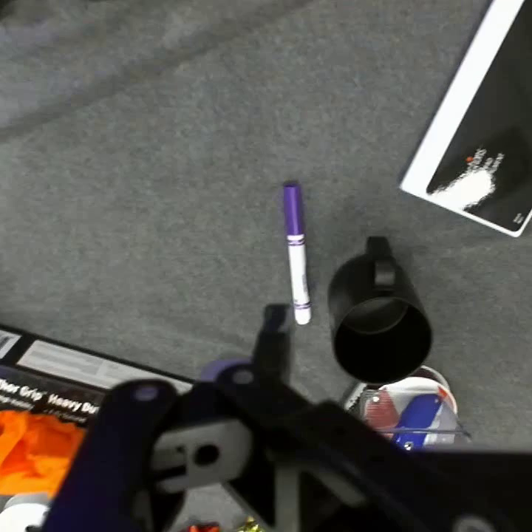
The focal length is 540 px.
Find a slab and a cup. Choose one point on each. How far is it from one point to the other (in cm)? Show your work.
Slab: at (531, 111), depth ≈ 46.3 cm
Cup: at (366, 295), depth ≈ 44.1 cm
Offset in the image plane ≈ 21.1 cm
Depth offset = 46.3 − 44.1 = 2.2 cm
Total distance = √(offset in the image plane² + depth offset²) = √(21.1² + 2.2²) = 21.2 cm
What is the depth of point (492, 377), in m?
0.60
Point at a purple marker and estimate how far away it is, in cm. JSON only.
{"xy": [296, 251], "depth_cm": 51.0}
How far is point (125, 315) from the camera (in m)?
0.54
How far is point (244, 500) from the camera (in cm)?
11.1
